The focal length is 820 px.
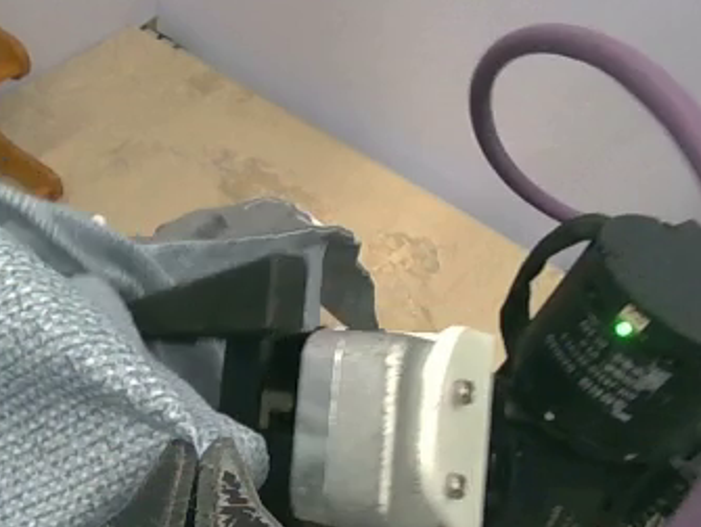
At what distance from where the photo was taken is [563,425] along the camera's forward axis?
0.777ft

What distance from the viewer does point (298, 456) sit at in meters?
0.175

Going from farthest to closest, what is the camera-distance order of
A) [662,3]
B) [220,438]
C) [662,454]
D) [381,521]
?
[662,3], [662,454], [381,521], [220,438]

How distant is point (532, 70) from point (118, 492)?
2.805 feet

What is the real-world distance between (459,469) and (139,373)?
0.251 ft

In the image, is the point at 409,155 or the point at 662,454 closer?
the point at 662,454

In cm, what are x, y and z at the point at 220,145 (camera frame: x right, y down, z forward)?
(-15.9, -14.2, 98.7)

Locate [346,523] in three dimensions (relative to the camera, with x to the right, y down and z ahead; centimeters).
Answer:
(-0.1, 5.5, 17.0)

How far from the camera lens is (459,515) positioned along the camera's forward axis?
17.7 cm

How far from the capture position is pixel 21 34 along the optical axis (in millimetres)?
928

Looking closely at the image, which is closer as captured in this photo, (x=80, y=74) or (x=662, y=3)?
(x=662, y=3)

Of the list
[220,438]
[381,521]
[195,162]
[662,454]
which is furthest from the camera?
[195,162]

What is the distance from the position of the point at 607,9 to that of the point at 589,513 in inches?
27.99

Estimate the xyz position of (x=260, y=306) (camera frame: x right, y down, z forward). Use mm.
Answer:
(-20, 9, 175)

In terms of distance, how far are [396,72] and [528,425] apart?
81.0cm

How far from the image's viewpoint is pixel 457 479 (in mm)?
177

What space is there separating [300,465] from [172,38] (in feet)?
3.536

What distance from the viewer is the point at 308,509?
0.172 m

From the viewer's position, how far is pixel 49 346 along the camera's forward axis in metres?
0.141

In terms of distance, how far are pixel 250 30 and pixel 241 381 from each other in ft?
3.167

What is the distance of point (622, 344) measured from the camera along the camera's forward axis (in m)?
0.223

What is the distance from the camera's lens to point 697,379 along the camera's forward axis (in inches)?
8.67

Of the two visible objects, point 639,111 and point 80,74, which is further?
point 80,74
